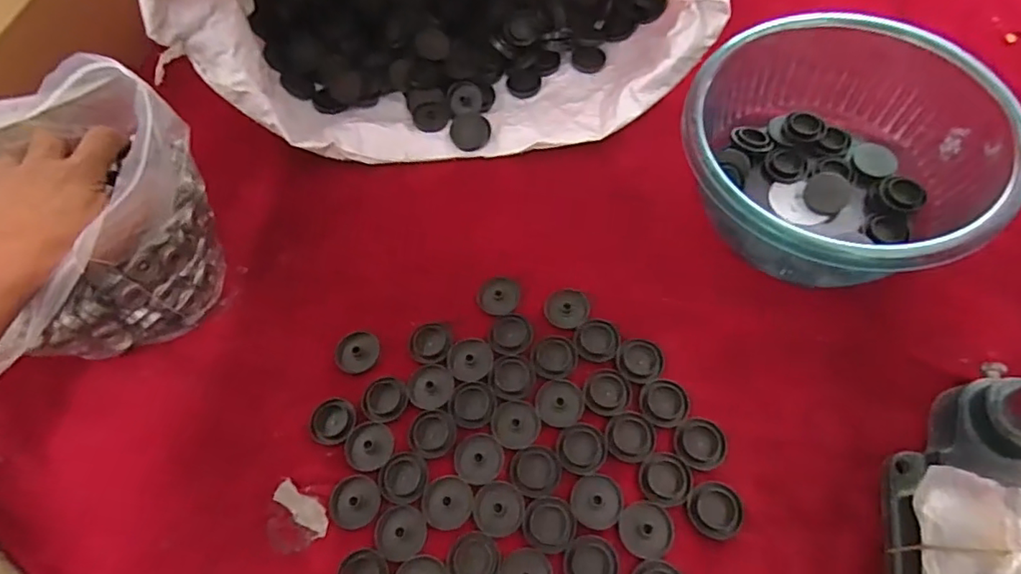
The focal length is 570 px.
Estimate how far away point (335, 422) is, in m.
0.406
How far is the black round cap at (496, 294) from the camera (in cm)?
44.2
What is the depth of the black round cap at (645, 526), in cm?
35.6
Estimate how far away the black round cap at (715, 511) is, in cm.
35.7
